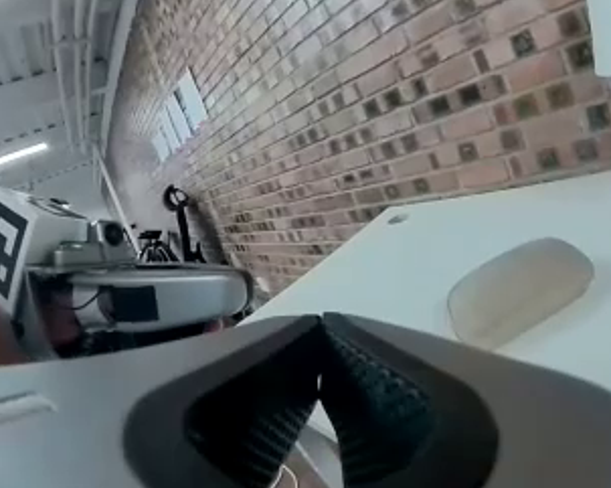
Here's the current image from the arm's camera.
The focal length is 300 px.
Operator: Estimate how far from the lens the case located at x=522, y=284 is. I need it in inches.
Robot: ~12.5 in
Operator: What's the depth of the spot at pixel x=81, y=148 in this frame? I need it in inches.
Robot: ~146.8 in
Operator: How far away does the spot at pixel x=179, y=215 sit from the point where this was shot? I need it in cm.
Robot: ~204.5 cm
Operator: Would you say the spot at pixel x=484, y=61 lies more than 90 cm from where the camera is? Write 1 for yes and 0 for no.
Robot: 0
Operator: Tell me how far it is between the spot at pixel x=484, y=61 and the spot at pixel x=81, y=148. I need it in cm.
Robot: ~493.6 cm
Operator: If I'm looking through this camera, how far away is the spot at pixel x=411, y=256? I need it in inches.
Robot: ~22.4 in
